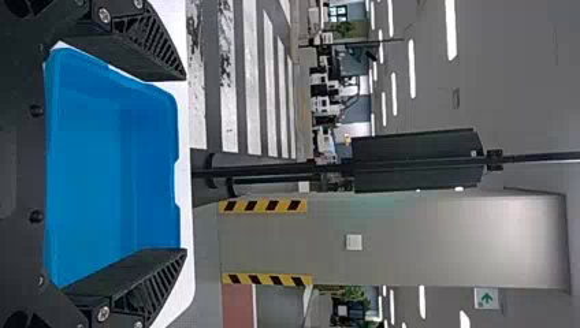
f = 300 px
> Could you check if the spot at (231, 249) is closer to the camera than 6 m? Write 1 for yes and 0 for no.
1
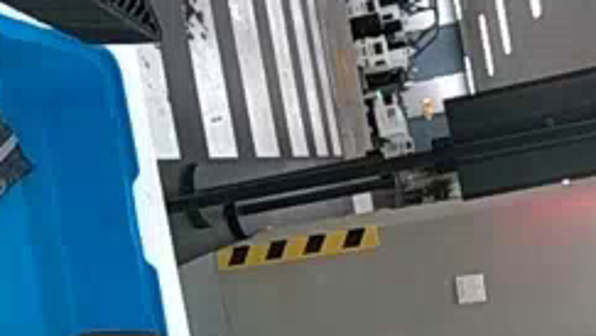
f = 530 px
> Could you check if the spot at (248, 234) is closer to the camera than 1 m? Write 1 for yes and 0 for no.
0
